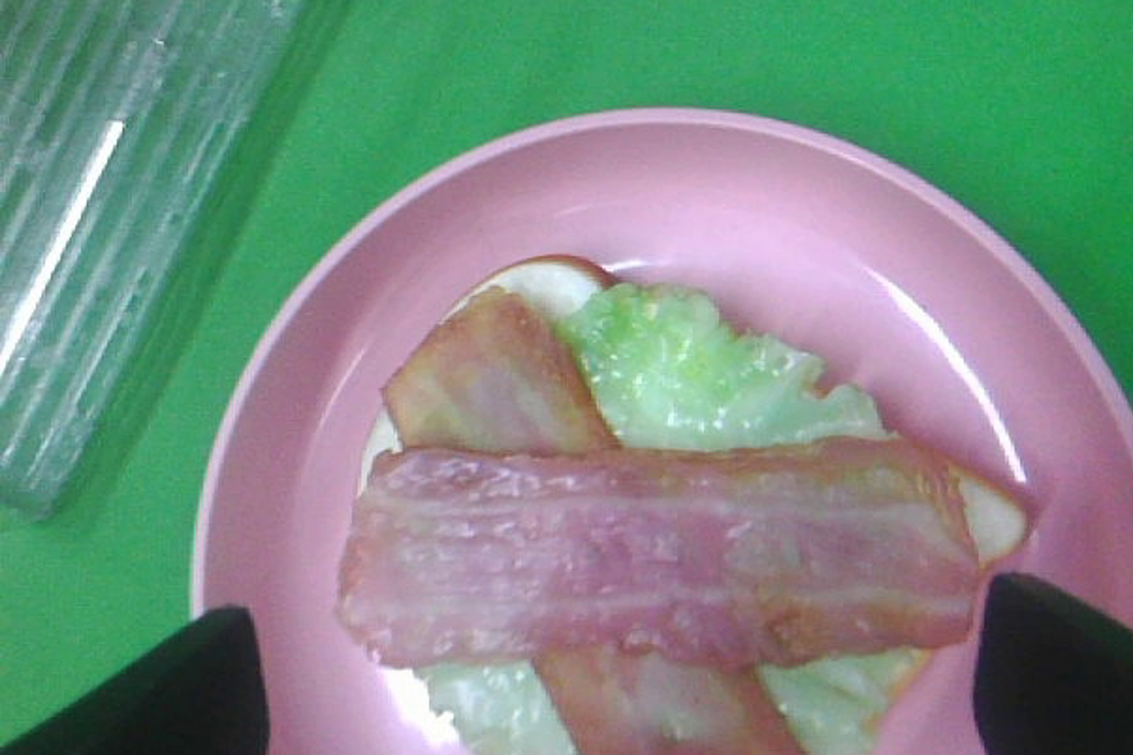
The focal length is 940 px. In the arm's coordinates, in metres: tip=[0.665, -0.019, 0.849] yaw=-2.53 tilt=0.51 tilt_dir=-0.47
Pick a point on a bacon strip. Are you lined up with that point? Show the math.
Bacon strip: at (787, 552)
Where the gripper would land: (687, 593)
Gap right in the image: about 0.021 m
Gap up in the image: about 0.009 m
Image right, in the arm's axes = (cos(yaw), sin(yaw)) = (cos(-2.53), sin(-2.53)) = (-0.819, -0.574)
Image up, in the arm's axes = (-sin(yaw), cos(yaw)) = (0.574, -0.819)
Move = gap right * image right + gap up * image up = 0.021 * (-0.819, -0.574) + 0.009 * (0.574, -0.819) = (-0.012, -0.019) m
Target = tip + move = (0.665, -0.019) + (-0.012, -0.019) = (0.653, -0.038) m
Distance to move = sqrt((-0.012)^2 + (-0.019)^2) = 0.022 m
Lined up (within 0.02 m)? 0.022 >= 0.02, so no
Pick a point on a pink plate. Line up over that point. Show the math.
Pink plate: at (825, 249)
Where the gripper would land: (687, 593)
Gap right in the image: about 0.029 m
Gap up in the image: about 0.074 m
Image right, in the arm's axes = (cos(yaw), sin(yaw)) = (cos(-2.53), sin(-2.53)) = (-0.819, -0.574)
Image up, in the arm's axes = (-sin(yaw), cos(yaw)) = (0.574, -0.819)
Move = gap right * image right + gap up * image up = 0.029 * (-0.819, -0.574) + 0.074 * (0.574, -0.819) = (0.019, -0.077) m
Target = tip + move = (0.665, -0.019) + (0.019, -0.077) = (0.684, -0.096) m
Distance to move = sqrt(0.019^2 + (-0.077)^2) = 0.079 m
Lined up already (within 0.02 m)? 0.079 >= 0.02, so no
